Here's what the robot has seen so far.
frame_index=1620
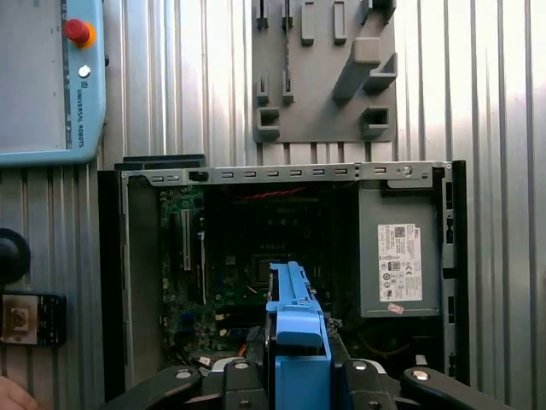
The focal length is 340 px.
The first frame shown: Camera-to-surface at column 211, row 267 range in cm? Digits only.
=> 43.2
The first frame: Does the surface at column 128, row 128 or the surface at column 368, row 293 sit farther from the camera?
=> surface at column 128, row 128
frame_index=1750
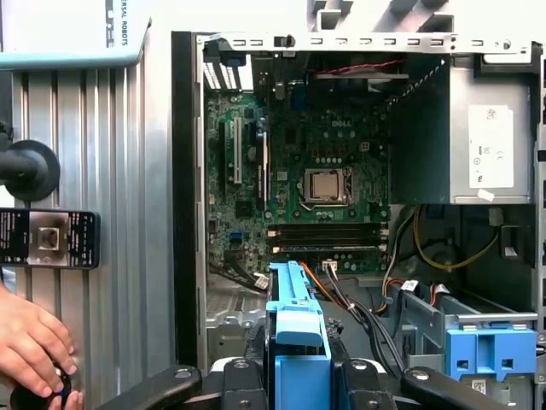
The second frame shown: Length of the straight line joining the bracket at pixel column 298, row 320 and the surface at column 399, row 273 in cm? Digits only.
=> 37.4
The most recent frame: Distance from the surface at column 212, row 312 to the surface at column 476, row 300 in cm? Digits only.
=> 29.8
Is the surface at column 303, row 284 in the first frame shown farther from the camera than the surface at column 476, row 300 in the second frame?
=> No
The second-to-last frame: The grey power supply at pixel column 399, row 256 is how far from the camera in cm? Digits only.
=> 33.8
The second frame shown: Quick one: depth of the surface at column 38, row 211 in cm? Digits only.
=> 45.2
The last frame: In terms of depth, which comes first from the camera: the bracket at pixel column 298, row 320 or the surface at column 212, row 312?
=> bracket at pixel column 298, row 320
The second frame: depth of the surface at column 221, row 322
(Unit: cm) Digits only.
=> 32.1
